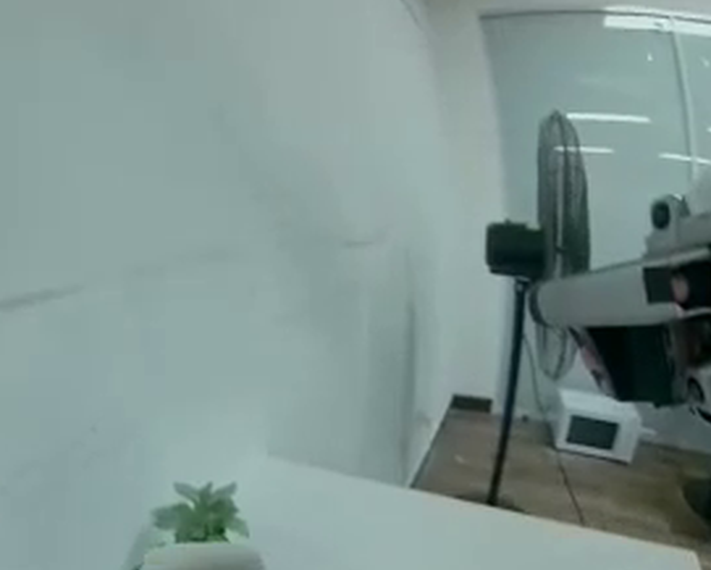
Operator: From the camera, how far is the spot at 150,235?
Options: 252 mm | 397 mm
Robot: 397 mm
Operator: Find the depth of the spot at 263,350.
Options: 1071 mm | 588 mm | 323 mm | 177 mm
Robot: 588 mm
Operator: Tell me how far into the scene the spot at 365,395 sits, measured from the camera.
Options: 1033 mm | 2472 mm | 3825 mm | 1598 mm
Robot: 1033 mm
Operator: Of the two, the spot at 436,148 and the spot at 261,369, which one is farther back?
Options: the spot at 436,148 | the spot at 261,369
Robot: the spot at 436,148
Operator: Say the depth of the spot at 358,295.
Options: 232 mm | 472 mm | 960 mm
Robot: 960 mm
